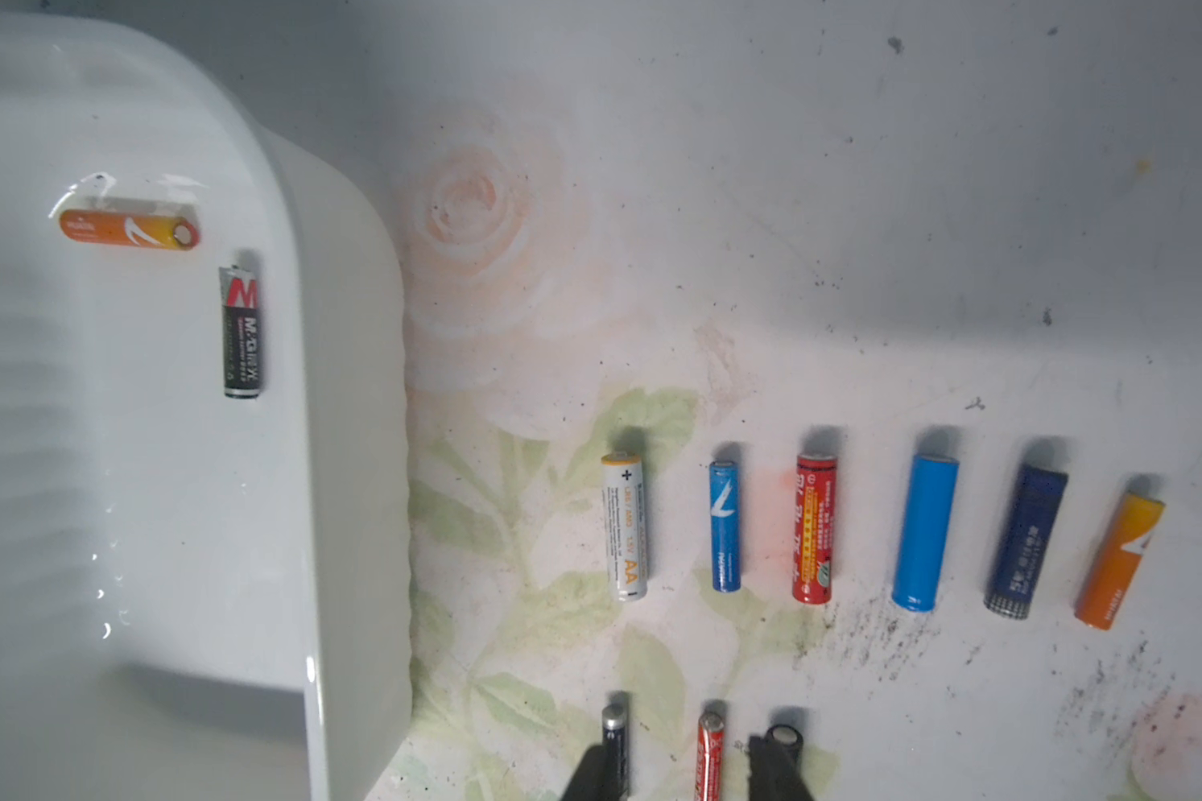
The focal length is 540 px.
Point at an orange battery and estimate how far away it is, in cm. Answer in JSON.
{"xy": [1137, 515], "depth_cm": 17.4}
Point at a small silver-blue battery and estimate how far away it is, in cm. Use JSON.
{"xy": [724, 472], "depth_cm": 18.5}
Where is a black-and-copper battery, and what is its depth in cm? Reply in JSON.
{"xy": [241, 284], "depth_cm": 19.1}
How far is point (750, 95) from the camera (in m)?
0.171
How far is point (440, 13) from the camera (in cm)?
17.7
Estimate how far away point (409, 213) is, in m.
0.190
